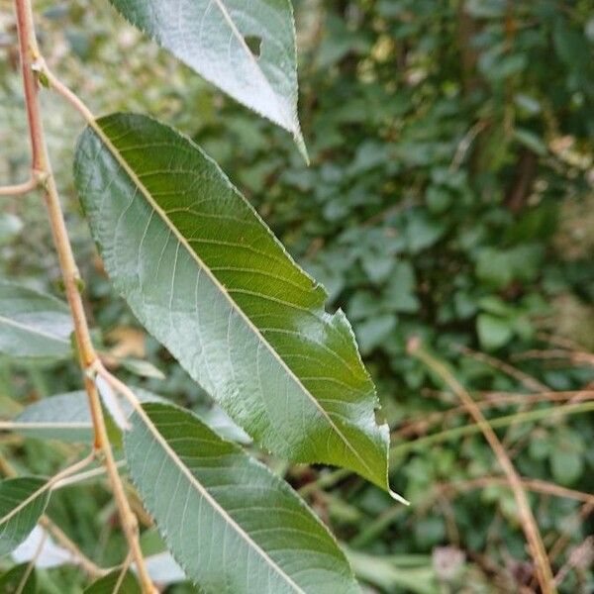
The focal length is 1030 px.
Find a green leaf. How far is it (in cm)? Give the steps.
Pixel: (227, 295)
Edges: (90, 129), (381, 485)
Apparent span = sqrt((381 - 90)^2 + (485 - 129)^2) = 460 px
Actual span ≈ 10.0 cm
Distance = focal length * actual span / apparent span = 1030 * 10.0 / 460 = 22.4 cm
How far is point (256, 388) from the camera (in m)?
0.223
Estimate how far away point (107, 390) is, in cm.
23.9
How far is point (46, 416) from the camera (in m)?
0.312
